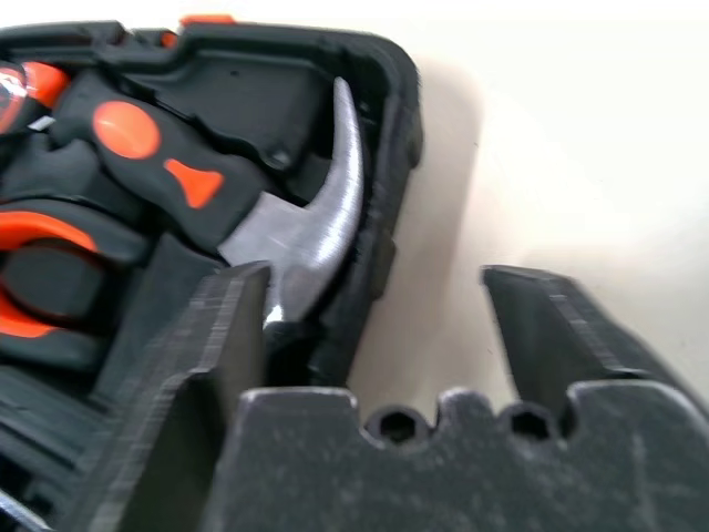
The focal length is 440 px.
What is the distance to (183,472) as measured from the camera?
0.208 ft

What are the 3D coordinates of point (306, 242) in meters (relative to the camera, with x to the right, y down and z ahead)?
(-0.011, -0.005, 0.115)

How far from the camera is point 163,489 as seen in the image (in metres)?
0.06

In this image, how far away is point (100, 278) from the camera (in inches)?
5.50

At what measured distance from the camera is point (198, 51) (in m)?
0.15

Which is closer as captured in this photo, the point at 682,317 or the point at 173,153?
the point at 682,317

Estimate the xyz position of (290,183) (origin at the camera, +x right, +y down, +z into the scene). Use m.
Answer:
(-0.018, -0.024, 0.133)

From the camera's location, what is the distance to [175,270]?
0.13 metres

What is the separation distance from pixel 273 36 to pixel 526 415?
12.9 cm

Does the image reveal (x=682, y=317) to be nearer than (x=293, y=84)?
Yes

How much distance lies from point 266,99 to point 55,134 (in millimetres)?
87

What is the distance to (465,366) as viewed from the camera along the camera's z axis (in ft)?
0.37

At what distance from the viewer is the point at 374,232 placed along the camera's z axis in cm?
10.8

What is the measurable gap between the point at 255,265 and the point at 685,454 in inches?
3.19

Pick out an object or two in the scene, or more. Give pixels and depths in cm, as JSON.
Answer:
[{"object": "steel hammer", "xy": [315, 239], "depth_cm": 11.4}]

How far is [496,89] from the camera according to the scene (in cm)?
13.2

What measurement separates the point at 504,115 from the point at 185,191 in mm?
98

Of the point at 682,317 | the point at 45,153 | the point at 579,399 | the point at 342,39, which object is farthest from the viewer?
the point at 45,153
